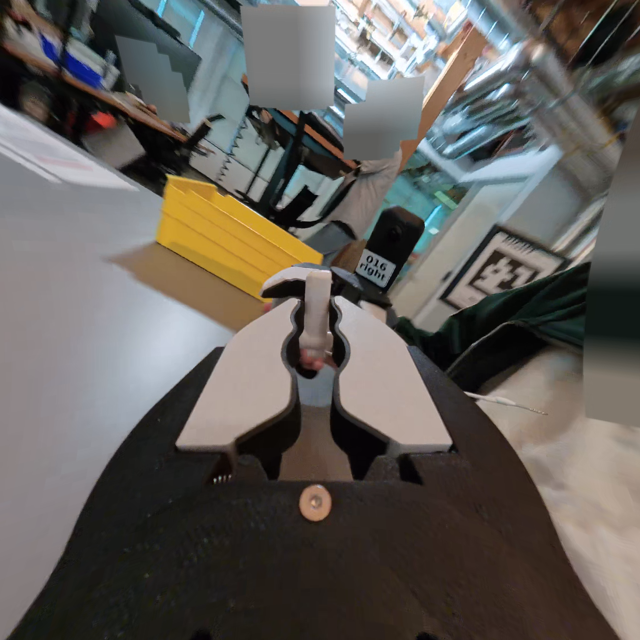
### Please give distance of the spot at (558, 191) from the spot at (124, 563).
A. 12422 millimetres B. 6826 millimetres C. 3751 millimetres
C

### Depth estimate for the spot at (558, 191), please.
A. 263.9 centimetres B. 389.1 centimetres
A

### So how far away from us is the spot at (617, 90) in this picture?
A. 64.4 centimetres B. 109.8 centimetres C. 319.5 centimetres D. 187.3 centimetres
D

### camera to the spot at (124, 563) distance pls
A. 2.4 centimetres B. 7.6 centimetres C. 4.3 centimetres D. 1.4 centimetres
C

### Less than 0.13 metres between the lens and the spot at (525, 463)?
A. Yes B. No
B

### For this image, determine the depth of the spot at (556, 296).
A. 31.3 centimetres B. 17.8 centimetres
A

